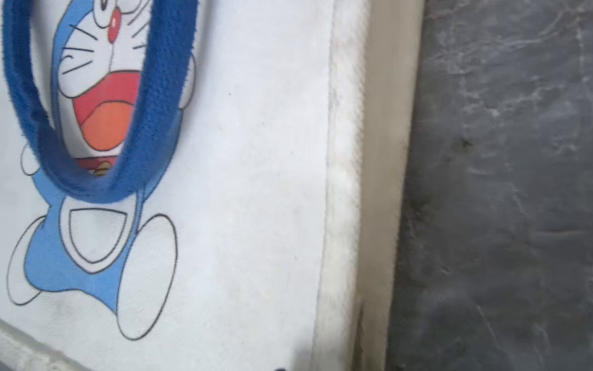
Input: Give me the depth of the spot at pixel 468,220. Report lengths in centimetres.
Output: It's roughly 10.0 centimeters from the lens.
Input: What's the difference between how far the spot at pixel 17,163 is and how far the spot at pixel 156,367 is from the camera (centimetres)?
Output: by 7.2 centimeters
Input: Roughly how far is the spot at pixel 406,180 from the spot at pixel 17,163 in the actual scene (centimetres)?
Output: Just about 21.5 centimeters.
Input: Please compute the straight-line distance between the spot at pixel 266,84 and the spot at pixel 300,211. Report lengths in centimetres.
Output: It comes to 3.9 centimeters.
